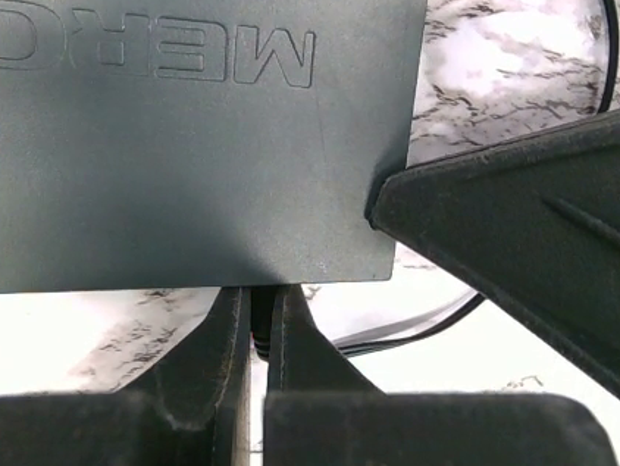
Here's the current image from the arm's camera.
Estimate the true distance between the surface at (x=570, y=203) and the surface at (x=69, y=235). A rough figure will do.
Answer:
roughly 95 millimetres
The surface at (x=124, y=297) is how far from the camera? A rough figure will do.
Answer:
roughly 145 millimetres
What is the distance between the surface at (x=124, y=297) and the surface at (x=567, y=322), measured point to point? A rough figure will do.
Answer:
roughly 102 millimetres
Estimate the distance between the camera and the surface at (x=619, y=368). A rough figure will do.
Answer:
roughly 106 millimetres
